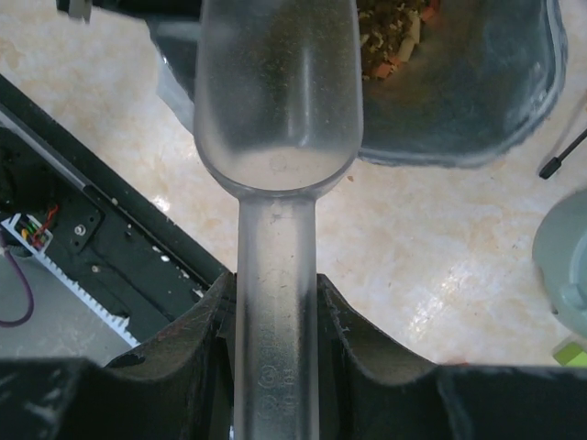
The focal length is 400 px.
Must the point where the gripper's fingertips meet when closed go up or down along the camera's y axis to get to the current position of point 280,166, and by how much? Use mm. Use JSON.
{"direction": "up", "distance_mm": 37}

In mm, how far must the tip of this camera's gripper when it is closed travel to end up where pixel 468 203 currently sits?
329

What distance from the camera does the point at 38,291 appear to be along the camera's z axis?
0.54 m

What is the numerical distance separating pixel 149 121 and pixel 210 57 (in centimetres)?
39.8

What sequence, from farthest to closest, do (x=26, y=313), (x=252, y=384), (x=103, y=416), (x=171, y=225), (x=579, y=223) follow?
(x=26, y=313) → (x=171, y=225) → (x=579, y=223) → (x=252, y=384) → (x=103, y=416)

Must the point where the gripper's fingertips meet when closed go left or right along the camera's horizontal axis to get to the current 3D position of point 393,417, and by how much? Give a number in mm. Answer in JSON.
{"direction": "right", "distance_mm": 18}

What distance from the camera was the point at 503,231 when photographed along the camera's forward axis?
41.0cm

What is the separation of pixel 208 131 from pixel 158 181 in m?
0.40

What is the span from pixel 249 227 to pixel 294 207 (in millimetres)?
15

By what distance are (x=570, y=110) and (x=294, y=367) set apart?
41.7 cm

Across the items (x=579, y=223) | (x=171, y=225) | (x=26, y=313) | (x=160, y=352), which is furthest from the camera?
(x=26, y=313)

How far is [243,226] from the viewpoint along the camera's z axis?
11.9cm

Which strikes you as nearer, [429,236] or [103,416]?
[103,416]

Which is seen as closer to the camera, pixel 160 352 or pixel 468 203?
pixel 160 352

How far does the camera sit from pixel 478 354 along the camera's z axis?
425 millimetres

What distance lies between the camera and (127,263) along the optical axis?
50.5cm

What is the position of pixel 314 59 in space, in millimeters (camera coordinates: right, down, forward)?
(6, -50, 123)

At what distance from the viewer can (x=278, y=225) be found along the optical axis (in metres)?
0.12

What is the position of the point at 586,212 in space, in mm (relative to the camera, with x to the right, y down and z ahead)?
(267, -7, 362)

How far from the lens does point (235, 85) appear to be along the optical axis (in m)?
0.12

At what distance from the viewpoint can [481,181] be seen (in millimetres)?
411

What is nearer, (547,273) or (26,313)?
(547,273)

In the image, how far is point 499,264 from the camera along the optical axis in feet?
1.36

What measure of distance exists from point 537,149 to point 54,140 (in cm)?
58.1

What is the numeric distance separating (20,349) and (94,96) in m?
0.37

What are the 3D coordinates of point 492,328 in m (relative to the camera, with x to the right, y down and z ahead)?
(0.210, 0.115, 0.420)

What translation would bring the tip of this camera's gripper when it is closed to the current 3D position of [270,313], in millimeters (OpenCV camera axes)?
(0, 5, -38)
